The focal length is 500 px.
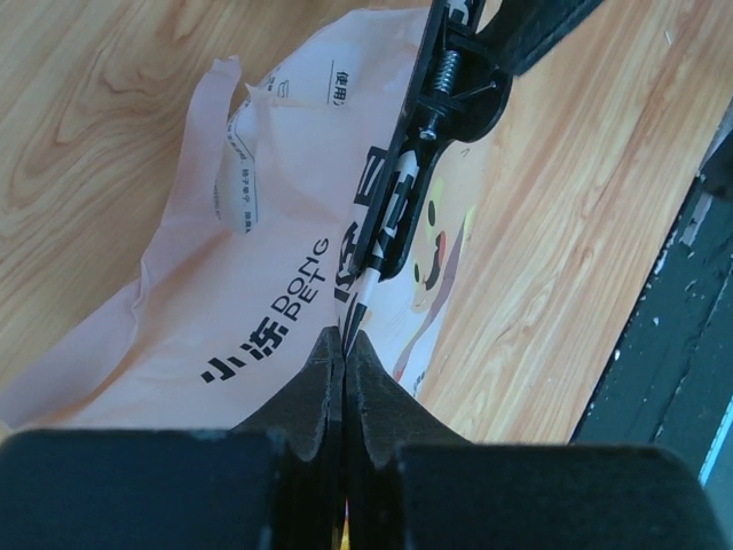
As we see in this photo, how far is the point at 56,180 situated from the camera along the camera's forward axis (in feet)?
0.823

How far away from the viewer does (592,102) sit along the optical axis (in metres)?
0.364

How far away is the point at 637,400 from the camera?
1.227ft

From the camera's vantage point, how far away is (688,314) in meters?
0.391

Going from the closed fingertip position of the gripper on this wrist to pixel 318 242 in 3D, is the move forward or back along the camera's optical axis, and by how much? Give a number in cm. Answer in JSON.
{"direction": "forward", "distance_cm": 2.7}

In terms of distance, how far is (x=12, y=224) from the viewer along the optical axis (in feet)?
0.801

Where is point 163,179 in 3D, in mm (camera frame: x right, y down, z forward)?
(-112, -53, 268)

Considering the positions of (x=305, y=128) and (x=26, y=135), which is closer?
(x=305, y=128)

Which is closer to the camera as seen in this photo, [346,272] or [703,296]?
[346,272]

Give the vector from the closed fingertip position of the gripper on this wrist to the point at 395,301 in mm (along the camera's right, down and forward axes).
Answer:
(16, -10, 18)

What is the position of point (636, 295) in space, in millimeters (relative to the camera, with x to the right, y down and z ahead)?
(202, 15, 377)

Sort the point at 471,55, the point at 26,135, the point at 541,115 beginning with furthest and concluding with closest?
the point at 541,115 → the point at 26,135 → the point at 471,55

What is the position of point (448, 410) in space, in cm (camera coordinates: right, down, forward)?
(5.3, 8.9, 32.6)

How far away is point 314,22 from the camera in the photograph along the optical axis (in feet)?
0.970

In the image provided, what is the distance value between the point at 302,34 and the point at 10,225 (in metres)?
0.192

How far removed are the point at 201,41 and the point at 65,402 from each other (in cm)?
20.9

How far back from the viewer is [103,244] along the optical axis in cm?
25.8

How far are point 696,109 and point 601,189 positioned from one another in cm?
11.6

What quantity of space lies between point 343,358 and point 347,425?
0.117 feet

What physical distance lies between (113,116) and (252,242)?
0.137 m

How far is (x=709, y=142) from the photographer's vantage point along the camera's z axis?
40.2cm

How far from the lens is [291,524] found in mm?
37

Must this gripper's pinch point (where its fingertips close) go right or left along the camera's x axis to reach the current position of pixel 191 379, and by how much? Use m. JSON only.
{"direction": "left", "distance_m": 0.049}

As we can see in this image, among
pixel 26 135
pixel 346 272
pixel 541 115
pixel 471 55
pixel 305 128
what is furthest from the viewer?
pixel 541 115

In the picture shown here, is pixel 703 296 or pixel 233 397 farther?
pixel 703 296

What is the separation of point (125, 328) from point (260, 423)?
11.2 cm

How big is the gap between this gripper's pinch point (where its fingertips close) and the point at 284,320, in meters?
0.027
